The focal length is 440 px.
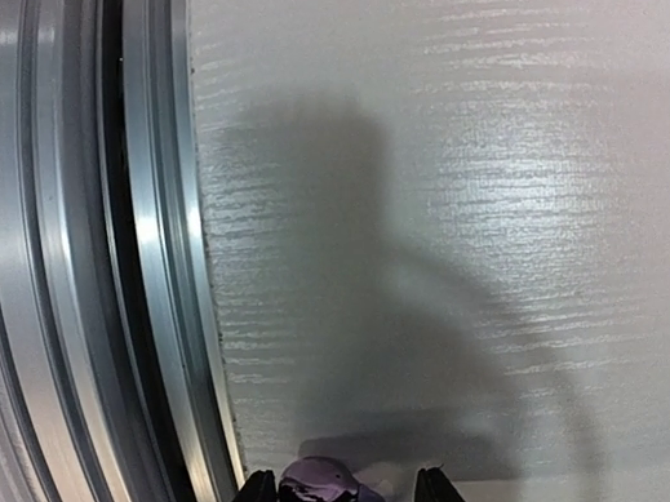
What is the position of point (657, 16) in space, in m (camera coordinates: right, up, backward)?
(0.075, 0.056, -0.074)

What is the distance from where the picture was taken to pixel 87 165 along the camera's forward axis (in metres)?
0.106

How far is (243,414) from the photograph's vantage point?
10.3 cm

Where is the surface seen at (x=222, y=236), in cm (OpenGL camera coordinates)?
(-2.6, 0.3, -9.9)

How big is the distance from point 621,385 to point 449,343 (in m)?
0.045

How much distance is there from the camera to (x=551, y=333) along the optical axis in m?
0.088

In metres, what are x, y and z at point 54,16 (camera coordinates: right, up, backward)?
(-0.084, 0.071, -0.100)

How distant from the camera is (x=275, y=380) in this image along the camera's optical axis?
3.95 inches

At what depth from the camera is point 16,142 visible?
0.107 m

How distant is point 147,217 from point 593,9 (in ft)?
0.394

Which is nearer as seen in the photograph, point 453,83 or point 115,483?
point 453,83

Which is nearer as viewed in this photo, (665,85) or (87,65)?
(665,85)

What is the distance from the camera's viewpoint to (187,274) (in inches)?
4.14

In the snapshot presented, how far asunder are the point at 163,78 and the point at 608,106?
0.105 meters

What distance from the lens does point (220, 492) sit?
11.4 cm

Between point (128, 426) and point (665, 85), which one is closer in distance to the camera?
point (665, 85)

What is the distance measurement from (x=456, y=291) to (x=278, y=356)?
43mm

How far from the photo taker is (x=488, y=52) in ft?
0.273

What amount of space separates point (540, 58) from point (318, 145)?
0.052 m

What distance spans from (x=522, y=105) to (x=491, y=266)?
3.5 centimetres

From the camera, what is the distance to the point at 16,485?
0.128 metres
